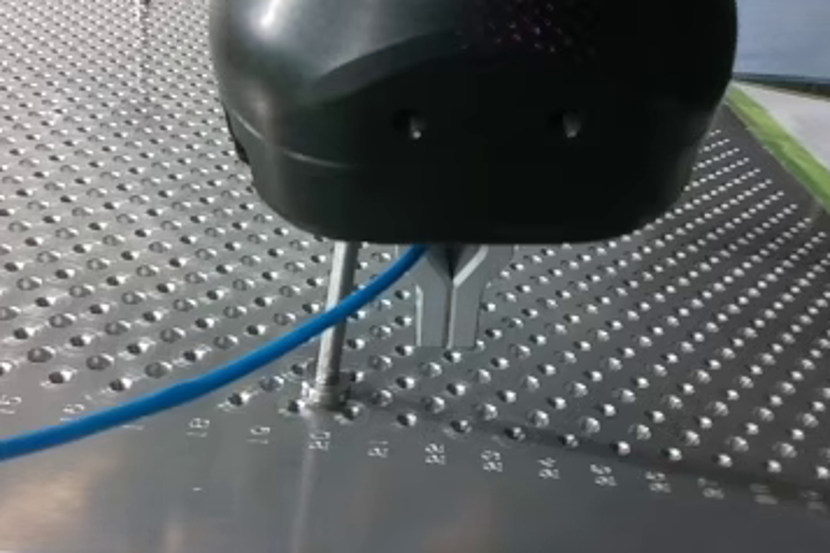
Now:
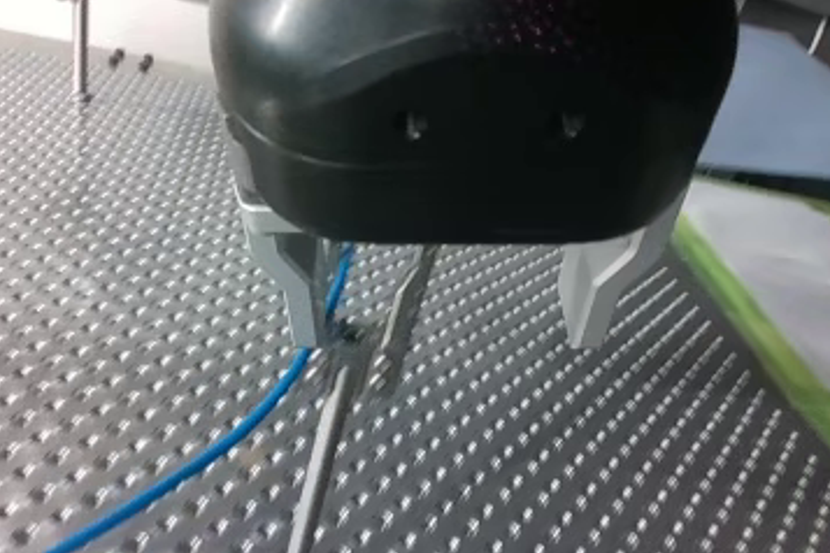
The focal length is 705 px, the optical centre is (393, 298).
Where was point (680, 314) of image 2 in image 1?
[761, 196]
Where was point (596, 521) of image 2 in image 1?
[654, 359]
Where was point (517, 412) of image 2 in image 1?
[572, 265]
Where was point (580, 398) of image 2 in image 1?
[643, 257]
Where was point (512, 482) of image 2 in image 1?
[563, 321]
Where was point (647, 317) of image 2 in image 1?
[724, 196]
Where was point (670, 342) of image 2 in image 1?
[749, 219]
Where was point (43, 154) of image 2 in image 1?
[102, 37]
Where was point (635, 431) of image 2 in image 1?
[704, 288]
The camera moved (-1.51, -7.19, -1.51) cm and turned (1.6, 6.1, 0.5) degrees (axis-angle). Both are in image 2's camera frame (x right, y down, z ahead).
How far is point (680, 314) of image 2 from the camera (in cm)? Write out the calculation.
Same point in image 1: (761, 196)
Lens distortion: small
Without the rotation = (761, 196) rotated by (-1.6, -6.1, -0.5) degrees = (668, 218)
Shift in y = 218 - 314 = -96 px
Pixels from centre = 218 - 298 = -80 px
Depth = (focal length * move down - pixels from centre * move ahead) / shift = (705 * (-7.19) - (-80) * (-1.51)) / (-96) = (-5068.95 - 120.8) / (-96) = -5189.75 / (-96) = 54.1 cm
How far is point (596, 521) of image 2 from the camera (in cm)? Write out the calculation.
Same point in image 1: (654, 359)
Lens distortion: small
Without the rotation = (654, 359) rotated by (-1.6, -6.1, -0.5) degrees = (573, 375)
Shift in y = 375 - 521 = -146 px
Pixels from centre = 375 - 298 = 77 px
Depth = (focal length * move down - pixels from centre * move ahead) / shift = (705 * (-7.19) - 77 * (-1.51)) / (-146) = (-5068.95 - (-116.27)) / (-146) = -4952.68 / (-146) = 33.9 cm
